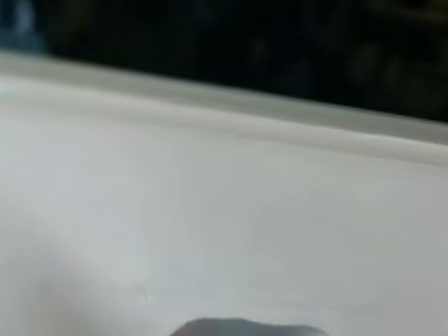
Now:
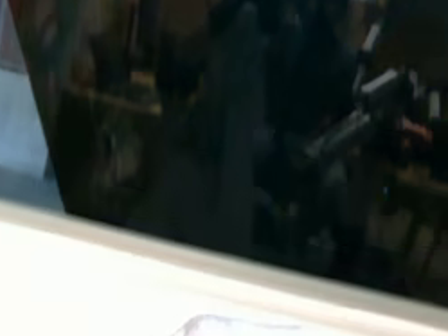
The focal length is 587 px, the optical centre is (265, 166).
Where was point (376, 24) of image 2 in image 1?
out of view
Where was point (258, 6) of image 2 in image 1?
out of view
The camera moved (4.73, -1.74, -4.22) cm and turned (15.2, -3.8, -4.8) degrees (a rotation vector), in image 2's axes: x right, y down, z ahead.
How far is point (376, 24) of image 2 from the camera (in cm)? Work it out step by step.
Same point in image 1: out of view, so can't triangulate
Estimated depth ≈ 53.9 cm
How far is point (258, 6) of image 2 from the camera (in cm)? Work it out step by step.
Same point in image 1: out of view, so can't triangulate
Estimated depth ≈ 53.1 cm
